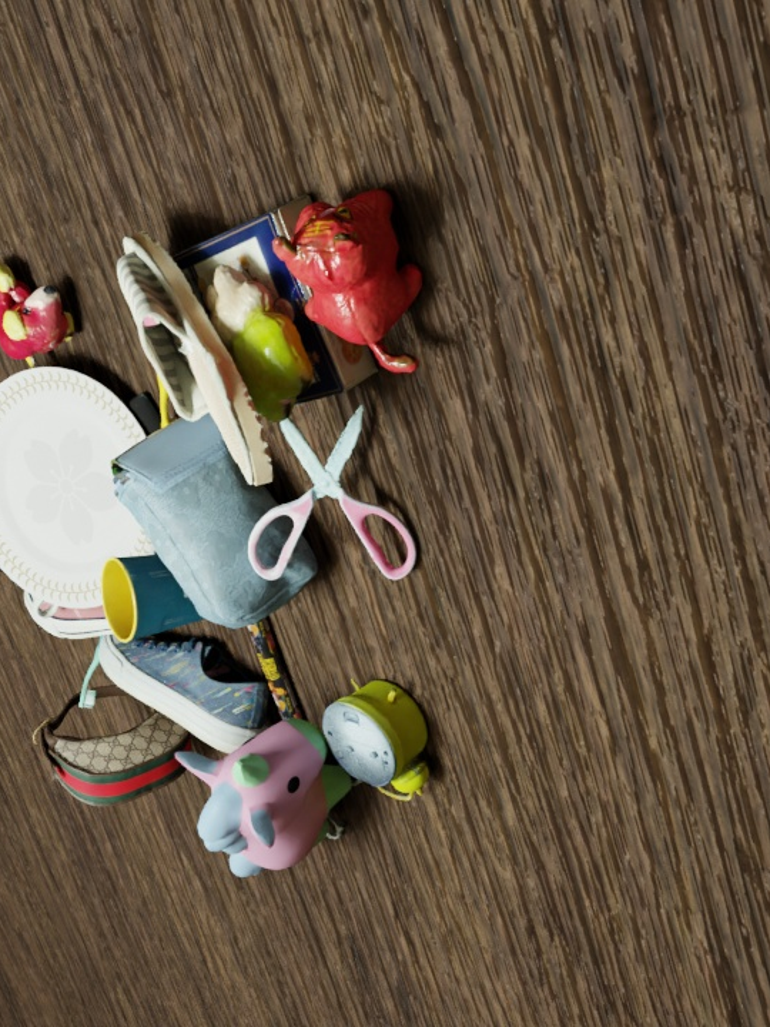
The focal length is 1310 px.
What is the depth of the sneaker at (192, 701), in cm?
132.8
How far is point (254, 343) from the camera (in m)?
0.95
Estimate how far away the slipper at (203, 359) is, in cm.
100.0
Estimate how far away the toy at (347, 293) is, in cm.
89.4
